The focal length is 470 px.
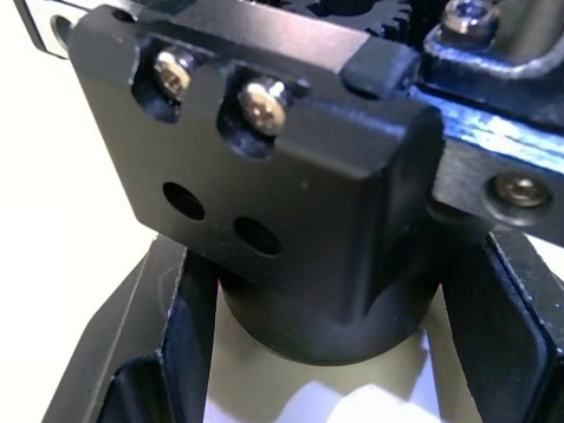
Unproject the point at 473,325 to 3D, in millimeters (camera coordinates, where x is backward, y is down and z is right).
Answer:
(-74, 18, 30)

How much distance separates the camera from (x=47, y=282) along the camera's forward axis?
4.06 inches

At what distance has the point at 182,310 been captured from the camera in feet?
0.217

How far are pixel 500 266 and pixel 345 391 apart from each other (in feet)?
0.126

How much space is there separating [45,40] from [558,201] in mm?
71

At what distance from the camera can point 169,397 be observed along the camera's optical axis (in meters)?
0.063

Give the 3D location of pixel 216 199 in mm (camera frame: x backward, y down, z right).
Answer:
(-54, -1, -8)

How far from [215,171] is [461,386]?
6.6cm

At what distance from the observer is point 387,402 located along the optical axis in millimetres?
87

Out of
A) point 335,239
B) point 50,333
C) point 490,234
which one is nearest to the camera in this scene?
point 335,239

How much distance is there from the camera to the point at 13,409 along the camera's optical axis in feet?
0.290

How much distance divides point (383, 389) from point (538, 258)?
38 mm

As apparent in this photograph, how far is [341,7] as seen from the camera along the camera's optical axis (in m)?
0.061

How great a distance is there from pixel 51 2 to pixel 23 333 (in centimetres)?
6.7

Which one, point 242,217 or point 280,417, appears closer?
point 242,217

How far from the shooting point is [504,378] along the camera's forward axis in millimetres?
67

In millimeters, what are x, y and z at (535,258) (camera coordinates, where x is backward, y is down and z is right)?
(-68, 7, 37)

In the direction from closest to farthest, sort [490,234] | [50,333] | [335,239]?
[335,239], [490,234], [50,333]

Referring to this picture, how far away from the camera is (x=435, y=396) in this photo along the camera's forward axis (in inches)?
3.41

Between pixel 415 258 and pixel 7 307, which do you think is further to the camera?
pixel 7 307

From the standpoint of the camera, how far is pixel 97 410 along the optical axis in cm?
5.5
